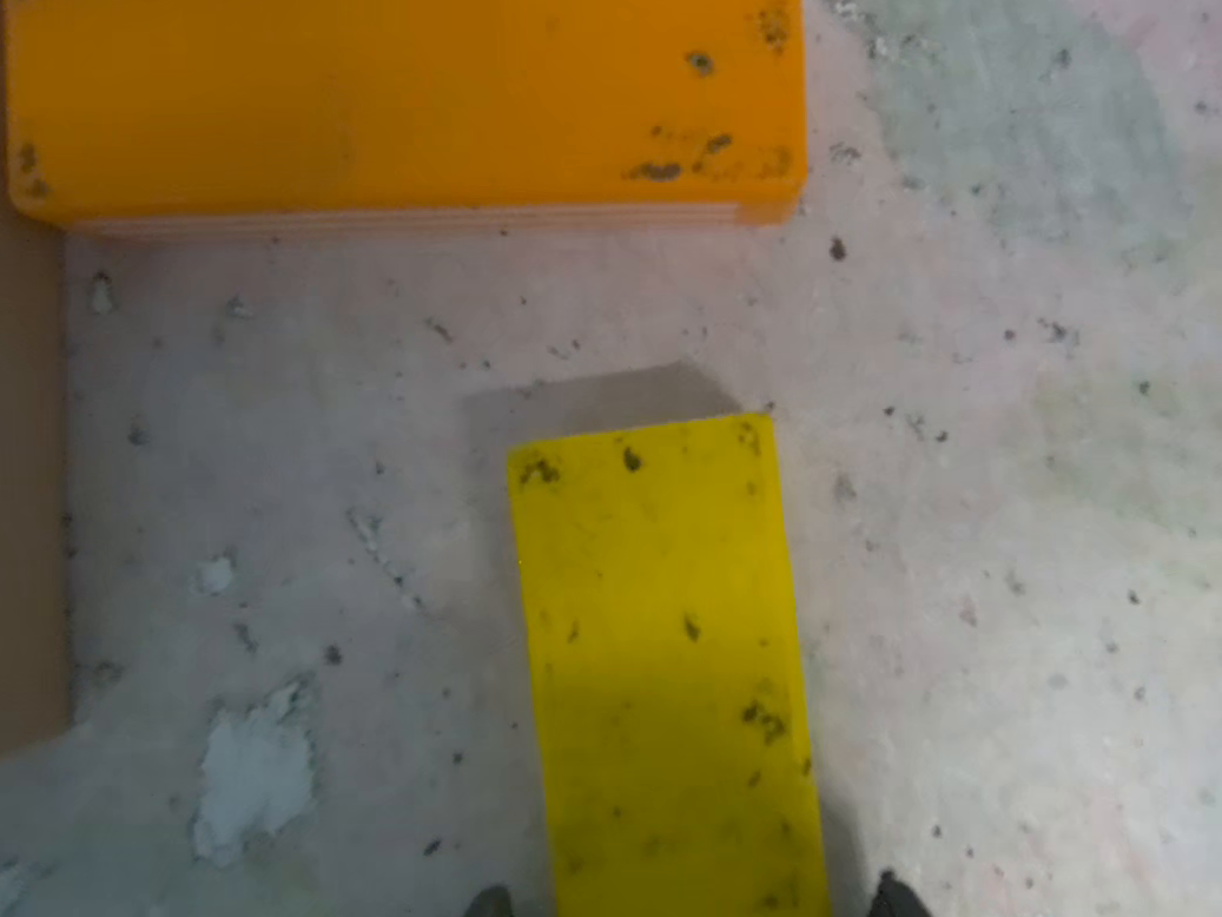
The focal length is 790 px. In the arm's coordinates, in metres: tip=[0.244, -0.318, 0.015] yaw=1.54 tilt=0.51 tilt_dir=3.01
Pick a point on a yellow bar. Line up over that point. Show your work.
Yellow bar: pixel (674, 671)
Spot straight below the gripper: (691, 895)
Gap right in the image: about -0.002 m
Gap up in the image: about 0.028 m
Image right, in the arm's axes = (cos(yaw), sin(yaw)) = (cos(1.54), sin(1.54)) = (0.031, 1.000)
Image up, in the arm's axes = (-sin(yaw), cos(yaw)) = (-1.000, 0.031)
Move = gap right * image right + gap up * image up = -0.002 * (0.031, 1.000) + 0.028 * (-1.000, 0.031) = (-0.028, -0.001) m
Goal = tip + move = (0.244, -0.318) + (-0.028, -0.001) = (0.216, -0.319) m
Length of the move = sqrt((-0.028)^2 + (-0.001)^2) = 0.028 m
Lined up to begin with (within 0.02 m)? 0.028 >= 0.02, so no
